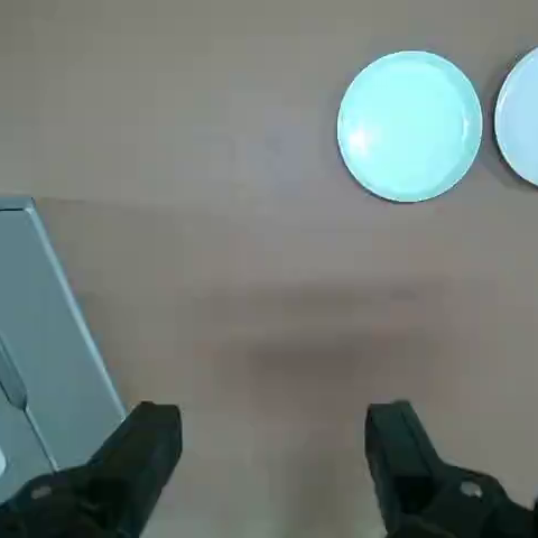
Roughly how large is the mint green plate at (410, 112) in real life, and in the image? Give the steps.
Actual span ≈ 18.8 cm
Edges: (409, 52), (409, 201)
Span in pixels = 201 - 52 = 149 px
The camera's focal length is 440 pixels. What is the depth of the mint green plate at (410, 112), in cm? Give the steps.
Depth = focal length × actual span / span in pixels = 440 × 18.8 / 149 = 55.5 cm
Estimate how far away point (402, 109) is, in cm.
55.9
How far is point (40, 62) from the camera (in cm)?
53.9
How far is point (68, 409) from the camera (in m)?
0.50
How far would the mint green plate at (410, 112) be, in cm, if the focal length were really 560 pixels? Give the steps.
Depth = focal length × actual span / span in pixels = 560 × 18.8 / 149 = 70.7 cm
